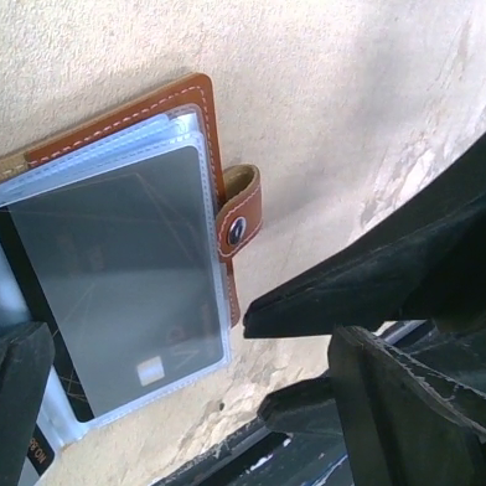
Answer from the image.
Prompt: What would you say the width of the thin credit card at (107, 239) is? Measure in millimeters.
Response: 60 mm.

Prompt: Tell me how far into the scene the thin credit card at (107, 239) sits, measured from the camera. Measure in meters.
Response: 0.145 m.

